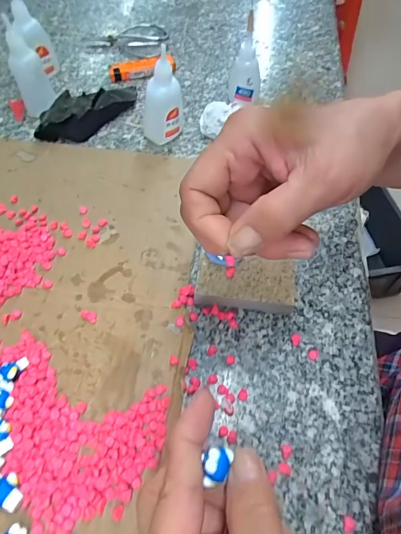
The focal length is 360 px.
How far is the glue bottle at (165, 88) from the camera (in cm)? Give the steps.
Edges: (163, 43), (163, 145)
True span ≈ 9.9 cm
Apparent span = 145 - 43 = 102 px
Depth = focal length × true span / apparent span = 360 × 9.9 / 102 = 34.9 cm
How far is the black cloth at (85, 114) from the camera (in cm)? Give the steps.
Edges: (34, 137), (135, 88)
True span ≈ 12.3 cm
Apparent span = √((135 - 34)² + (137 - 88)²) = 112 px
Depth = focal length × true span / apparent span = 360 × 12.3 / 112 = 39.5 cm
